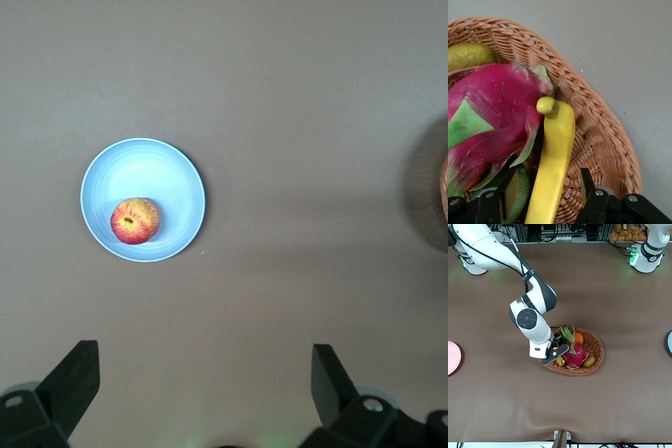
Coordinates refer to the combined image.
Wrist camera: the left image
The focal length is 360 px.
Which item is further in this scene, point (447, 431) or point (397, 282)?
point (397, 282)

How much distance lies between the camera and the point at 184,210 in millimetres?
593

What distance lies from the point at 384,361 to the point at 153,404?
431mm

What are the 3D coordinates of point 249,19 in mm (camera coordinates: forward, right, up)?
(550, 39, 312)

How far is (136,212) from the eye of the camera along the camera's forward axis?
540 millimetres

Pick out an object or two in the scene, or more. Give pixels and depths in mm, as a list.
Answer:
- blue plate [160, 183]: 590 mm
- apple [136, 220]: 542 mm

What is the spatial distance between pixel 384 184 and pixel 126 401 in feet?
1.970

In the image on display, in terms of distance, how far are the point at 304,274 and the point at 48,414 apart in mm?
543

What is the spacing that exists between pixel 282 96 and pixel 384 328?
433mm

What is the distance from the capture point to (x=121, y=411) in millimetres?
673

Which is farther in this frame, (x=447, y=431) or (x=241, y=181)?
(x=241, y=181)

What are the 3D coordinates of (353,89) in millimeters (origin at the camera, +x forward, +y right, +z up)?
(563, 204, 211)

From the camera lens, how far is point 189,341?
64.4 cm

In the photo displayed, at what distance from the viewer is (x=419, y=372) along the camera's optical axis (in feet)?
2.103

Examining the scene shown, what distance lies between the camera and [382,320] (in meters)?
0.627

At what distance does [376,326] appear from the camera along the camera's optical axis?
629 millimetres

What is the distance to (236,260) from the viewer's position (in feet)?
2.020

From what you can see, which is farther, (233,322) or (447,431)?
(233,322)
